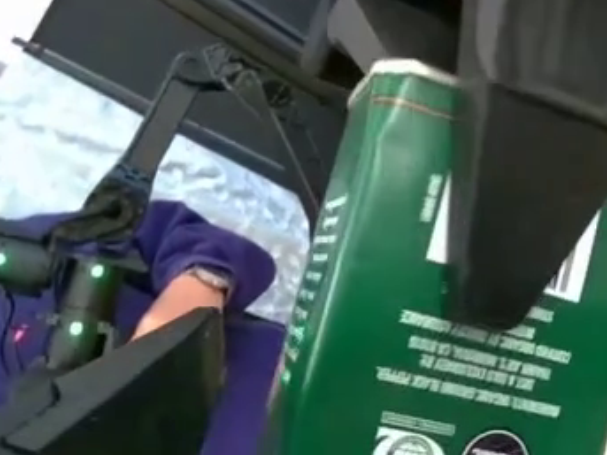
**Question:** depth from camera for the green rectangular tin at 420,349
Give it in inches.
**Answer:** 3.3 in.

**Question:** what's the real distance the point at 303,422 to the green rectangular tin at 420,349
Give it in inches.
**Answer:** 0.8 in.

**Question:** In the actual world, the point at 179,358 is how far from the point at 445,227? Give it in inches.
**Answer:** 1.8 in.

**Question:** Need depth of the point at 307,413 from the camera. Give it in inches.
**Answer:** 3.3 in.

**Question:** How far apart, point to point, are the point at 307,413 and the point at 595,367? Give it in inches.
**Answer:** 1.8 in.

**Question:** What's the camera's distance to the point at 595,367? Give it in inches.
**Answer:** 3.4 in.

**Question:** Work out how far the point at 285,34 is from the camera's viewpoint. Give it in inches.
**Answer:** 17.2 in.

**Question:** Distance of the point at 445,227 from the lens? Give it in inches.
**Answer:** 3.4 in.

